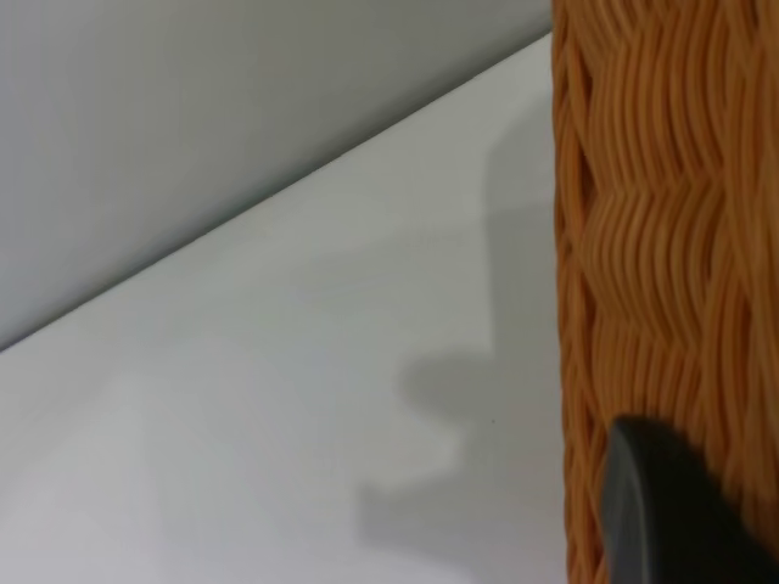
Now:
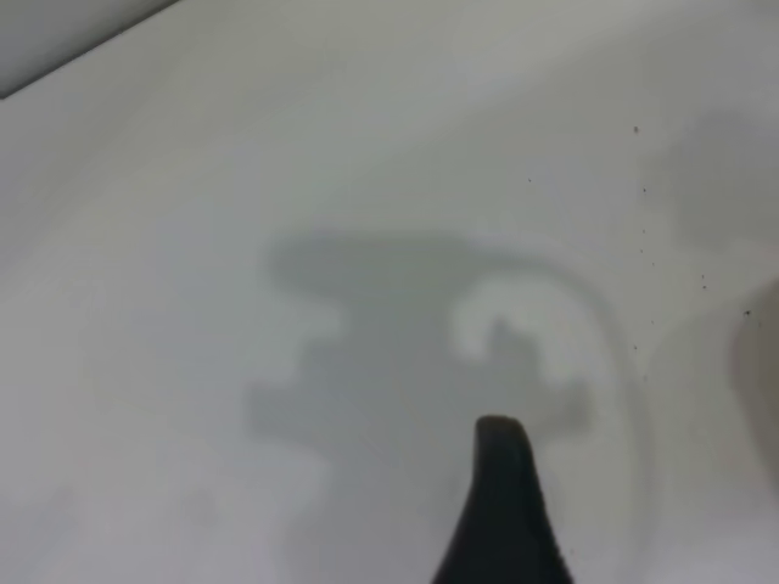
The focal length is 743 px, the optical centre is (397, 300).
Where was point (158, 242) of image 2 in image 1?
[138, 476]
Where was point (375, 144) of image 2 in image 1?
[344, 381]
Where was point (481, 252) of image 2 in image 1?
[446, 493]
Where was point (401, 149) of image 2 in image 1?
[368, 385]
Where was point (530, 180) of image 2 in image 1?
[495, 419]
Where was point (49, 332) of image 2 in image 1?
[33, 562]
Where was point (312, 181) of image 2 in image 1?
[283, 417]
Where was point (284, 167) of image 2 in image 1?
[258, 403]
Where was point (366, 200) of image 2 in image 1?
[334, 436]
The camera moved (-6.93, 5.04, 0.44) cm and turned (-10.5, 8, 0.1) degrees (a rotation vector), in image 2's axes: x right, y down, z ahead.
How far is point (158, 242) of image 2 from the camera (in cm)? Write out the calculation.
Match in image 1: (138, 476)
Lens distortion: small
Corrected for the turn = (138, 476) rotated by (10.5, -8, -0.1) degrees = (24, 343)
Parallax in x = 24 - 158 = -134 px
Pixels from centre = 24 - 397 = -373 px
Depth = (focal length * move right - pixels from centre * move ahead) / parallax = (743 * (-6.93) - (-373) * 0.44) / (-134) = (-5148.99 - (-164.12)) / (-134) = -4984.87 / (-134) = 37.2 cm
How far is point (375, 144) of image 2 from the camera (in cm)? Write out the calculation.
Match in image 1: (344, 381)
Lens distortion: small
Corrected for the turn = (344, 381) rotated by (10.5, -8, -0.1) degrees = (238, 245)
Parallax in x = 238 - 375 = -137 px
Pixels from centre = 238 - 397 = -159 px
Depth = (focal length * move right - pixels from centre * move ahead) / parallax = (743 * (-6.93) - (-159) * 0.44) / (-137) = (-5148.99 - (-69.96)) / (-137) = -5079.03 / (-137) = 37.1 cm
